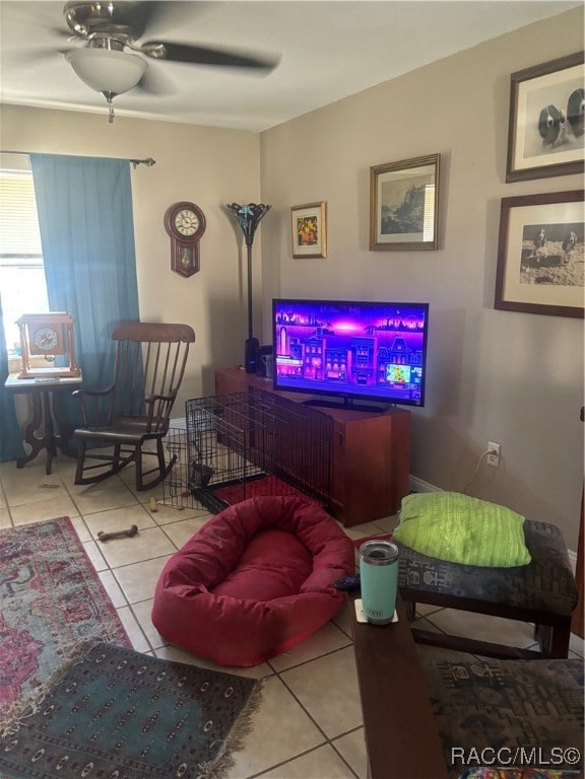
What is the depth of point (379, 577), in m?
1.506
